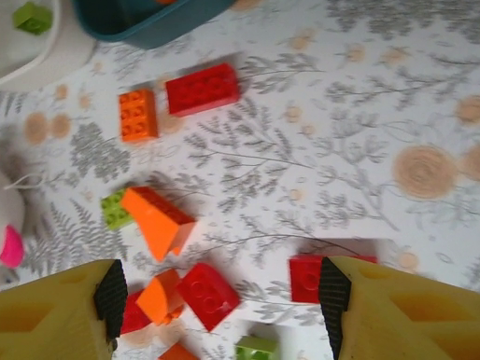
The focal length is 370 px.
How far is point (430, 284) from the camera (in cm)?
7.2
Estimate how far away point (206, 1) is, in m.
0.304
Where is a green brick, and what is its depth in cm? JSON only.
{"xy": [254, 345], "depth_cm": 28.5}
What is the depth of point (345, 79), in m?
0.294
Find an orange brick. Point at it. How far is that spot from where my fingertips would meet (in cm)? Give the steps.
Where the fingertips would meet: at (223, 274), depth ≈ 9.3 cm
Orange brick: at (137, 103), depth ≈ 35.2 cm
Ahead = object depth − fingertip depth = 35.2 − 9.3 = 25.9 cm
Right of the fingertips ≈ -7.9 cm
Down from the fingertips ≈ -6.6 cm
Distance = √(ahead² + right² + down²) = √(25.9² + (-7.9)² + (-6.6)²) = 27.9 cm
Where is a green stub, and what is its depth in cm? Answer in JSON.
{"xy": [32, 19], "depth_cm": 41.1}
